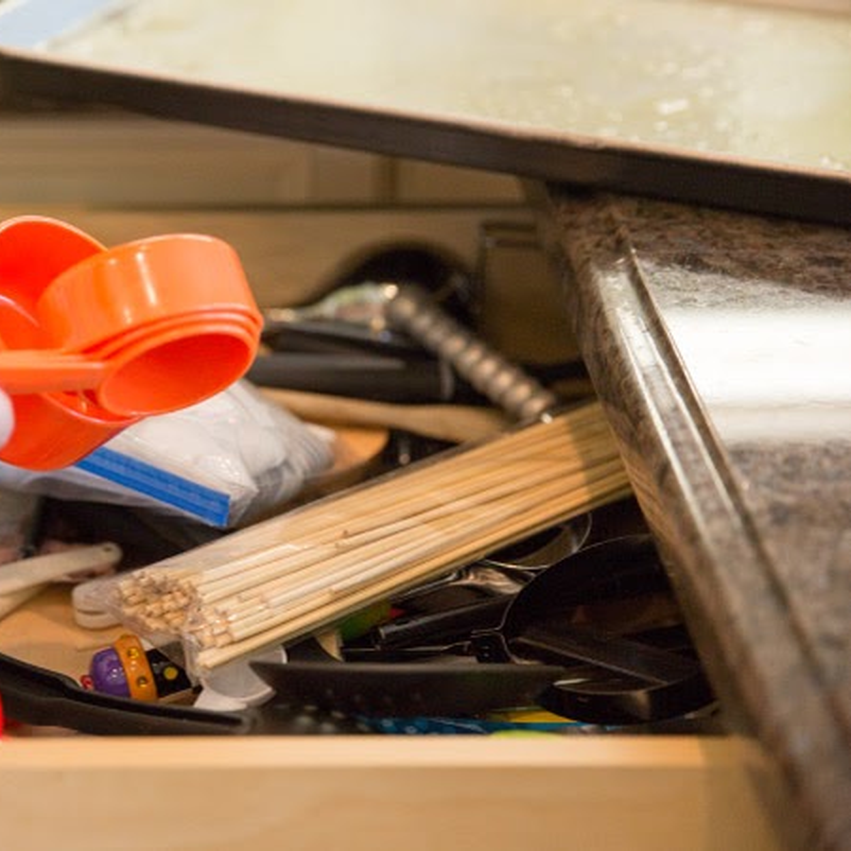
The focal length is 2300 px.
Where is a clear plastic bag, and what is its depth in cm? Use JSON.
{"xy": [186, 464], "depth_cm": 104.0}
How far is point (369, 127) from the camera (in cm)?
112.5
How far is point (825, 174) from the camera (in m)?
1.02
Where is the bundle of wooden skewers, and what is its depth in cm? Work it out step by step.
Pixel: (375, 539)
Edge pixels: (133, 626), (613, 449)
Apparent size = √((613 - 133)² + (626 - 449)²) = 512 px
Physical size ≈ 22.1 cm
Depth = focal length × physical size / apparent size = 2300 × 22.1 / 512 = 99.3 cm
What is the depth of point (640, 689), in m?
0.90
